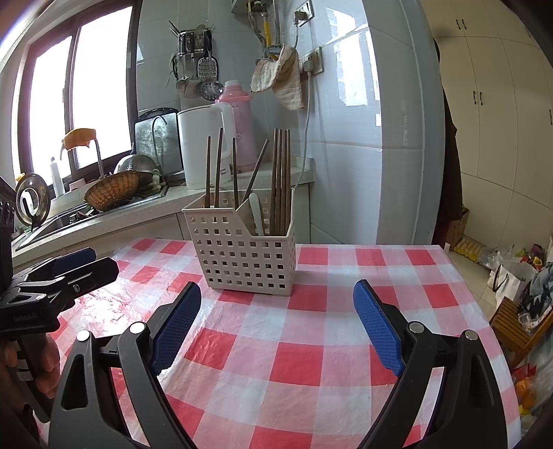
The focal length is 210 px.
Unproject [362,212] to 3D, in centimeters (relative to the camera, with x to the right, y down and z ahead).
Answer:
(22.3, -4.3, 53.3)

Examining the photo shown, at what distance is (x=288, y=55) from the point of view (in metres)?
0.487

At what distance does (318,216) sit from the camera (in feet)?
2.444

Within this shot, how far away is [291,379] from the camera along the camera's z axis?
19.4 centimetres

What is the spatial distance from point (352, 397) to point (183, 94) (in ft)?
3.440

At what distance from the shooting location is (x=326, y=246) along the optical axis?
443 millimetres

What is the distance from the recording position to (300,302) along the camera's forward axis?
1.005 ft

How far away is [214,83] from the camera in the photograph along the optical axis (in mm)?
736

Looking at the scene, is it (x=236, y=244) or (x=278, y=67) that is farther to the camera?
(x=278, y=67)

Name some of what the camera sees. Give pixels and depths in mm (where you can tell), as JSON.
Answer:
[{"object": "white spoon handle", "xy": [256, 214], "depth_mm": 334}, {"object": "red-and-white checked table", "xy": [311, 349], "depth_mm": 229}, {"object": "white perforated utensil basket", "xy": [244, 254], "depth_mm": 295}, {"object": "pink thermos", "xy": [238, 128]}]

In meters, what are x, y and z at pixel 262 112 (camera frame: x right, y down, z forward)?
(-0.076, -0.551, 0.910)

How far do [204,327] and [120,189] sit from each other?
21.44 inches

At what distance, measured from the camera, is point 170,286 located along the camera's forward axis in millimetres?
355

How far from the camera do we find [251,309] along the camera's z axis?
30.0 centimetres

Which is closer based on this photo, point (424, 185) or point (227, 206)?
point (227, 206)

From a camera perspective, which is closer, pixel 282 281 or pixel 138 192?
pixel 282 281

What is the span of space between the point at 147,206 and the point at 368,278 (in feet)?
1.926

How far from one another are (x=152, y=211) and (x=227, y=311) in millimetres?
404
